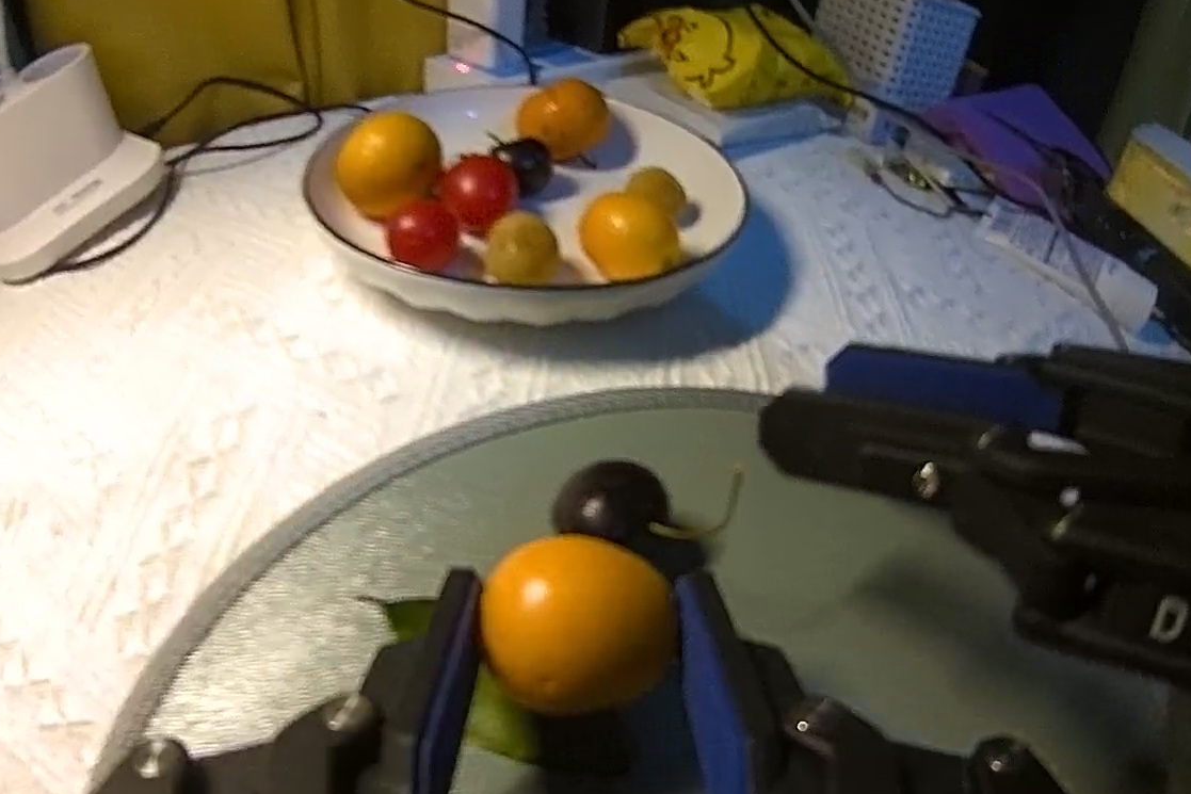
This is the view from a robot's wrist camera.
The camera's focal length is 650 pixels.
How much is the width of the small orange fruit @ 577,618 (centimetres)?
~3.4 centimetres

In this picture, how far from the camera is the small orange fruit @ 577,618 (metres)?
~0.104 metres

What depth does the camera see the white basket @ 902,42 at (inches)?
~14.2 inches

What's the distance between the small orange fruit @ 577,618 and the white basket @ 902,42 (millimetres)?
~461 millimetres

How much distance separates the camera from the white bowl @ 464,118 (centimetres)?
~29.0 centimetres

